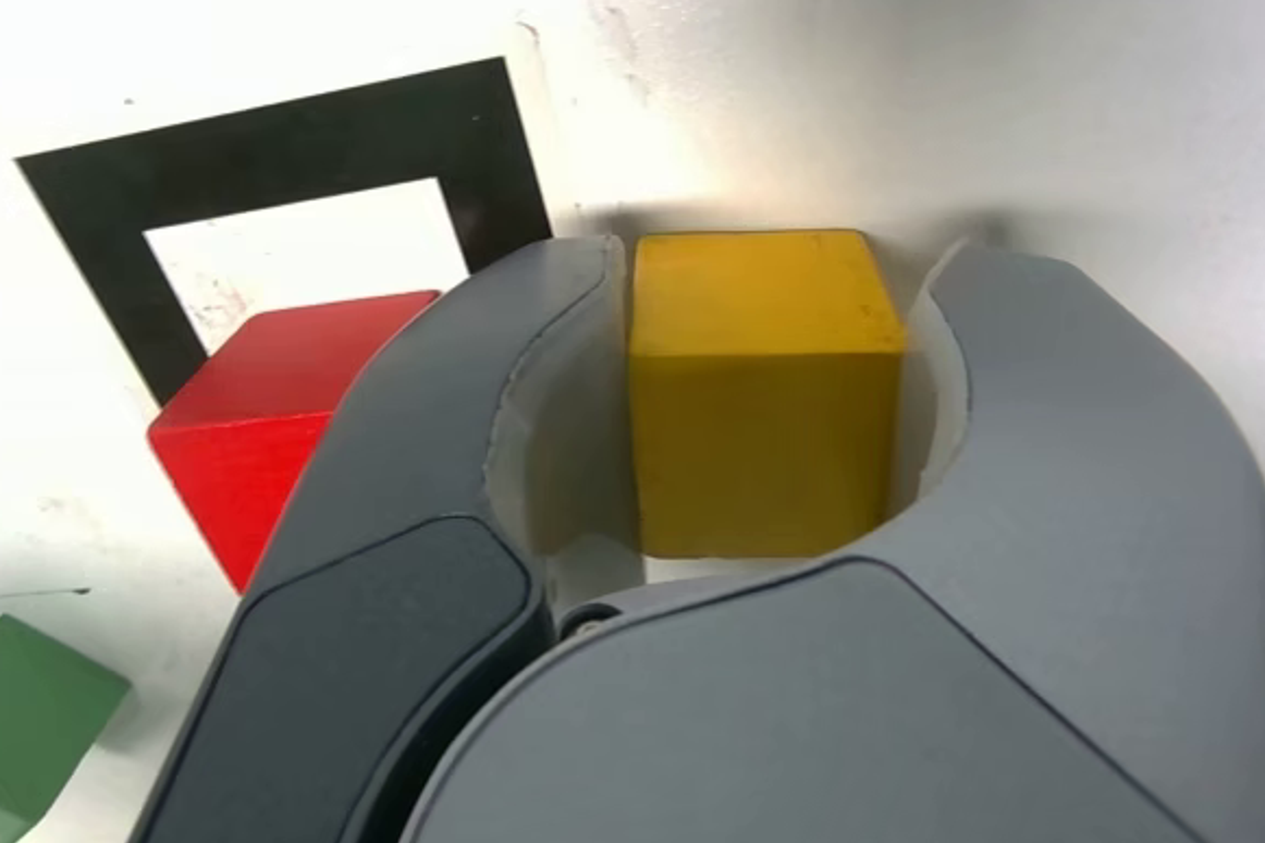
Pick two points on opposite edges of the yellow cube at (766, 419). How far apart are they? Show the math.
Real span ≈ 5.4 cm
Edges: (766, 234), (766, 556)
Apparent span = 556 - 234 = 322 px
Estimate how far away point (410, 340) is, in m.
0.101
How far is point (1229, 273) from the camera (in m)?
0.151
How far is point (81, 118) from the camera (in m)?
0.154
